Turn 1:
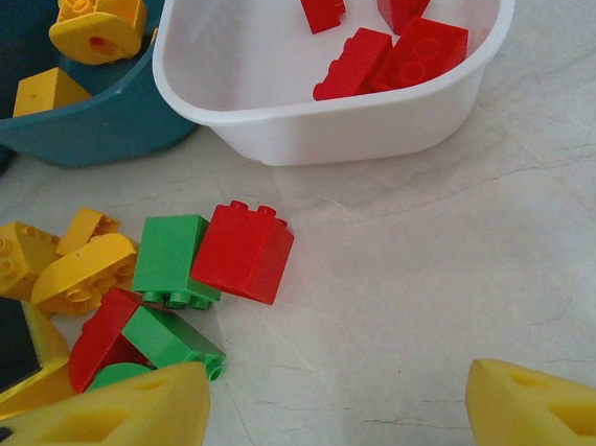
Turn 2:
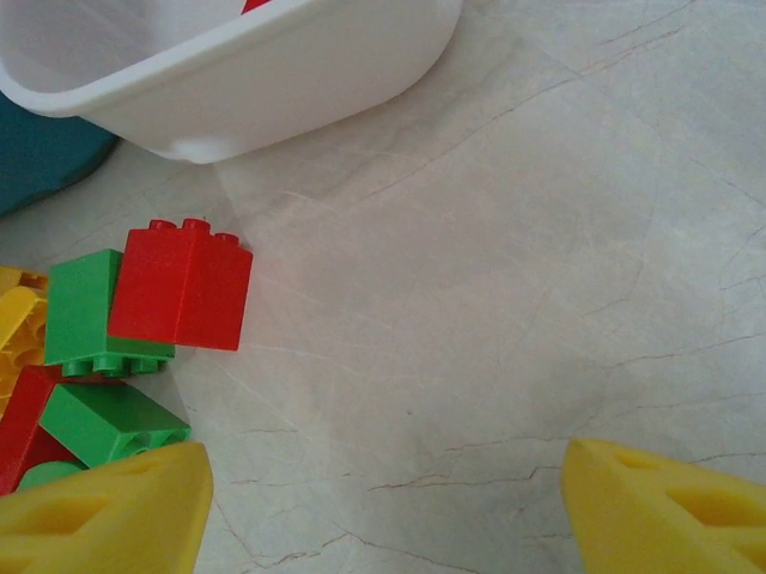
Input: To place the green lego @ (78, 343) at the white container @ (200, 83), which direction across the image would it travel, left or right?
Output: Right
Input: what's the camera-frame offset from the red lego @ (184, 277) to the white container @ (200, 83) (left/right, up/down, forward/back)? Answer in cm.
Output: 1.2 centimetres to the right, 5.5 centimetres up and 1.9 centimetres back
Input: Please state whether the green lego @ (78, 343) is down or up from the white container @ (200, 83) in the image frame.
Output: Down
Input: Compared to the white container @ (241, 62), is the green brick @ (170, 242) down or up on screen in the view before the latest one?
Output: Down
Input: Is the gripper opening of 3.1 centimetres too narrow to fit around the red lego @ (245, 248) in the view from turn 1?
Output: Yes
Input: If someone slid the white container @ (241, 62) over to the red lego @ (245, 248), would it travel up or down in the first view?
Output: Down
